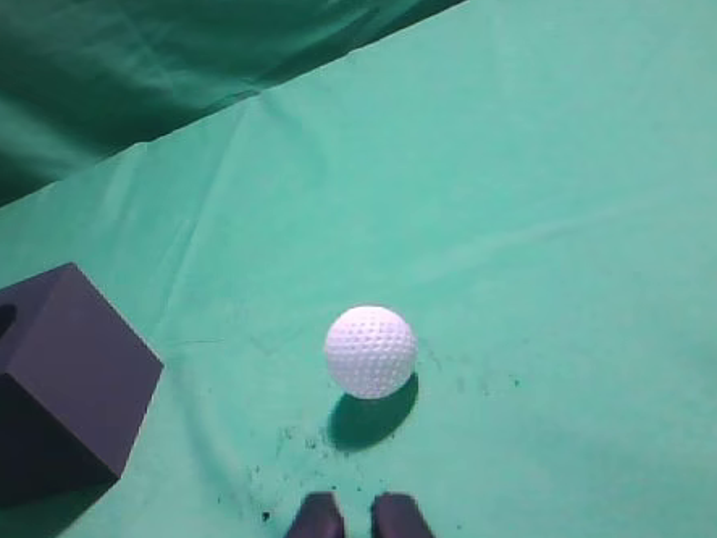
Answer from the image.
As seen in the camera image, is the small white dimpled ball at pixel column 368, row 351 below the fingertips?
No.

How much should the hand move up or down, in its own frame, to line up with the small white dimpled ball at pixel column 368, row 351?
You'd move 6 centimetres down.

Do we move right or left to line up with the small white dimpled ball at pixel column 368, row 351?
Right, that's it.

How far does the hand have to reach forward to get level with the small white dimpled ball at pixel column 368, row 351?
Approx. 17 centimetres.

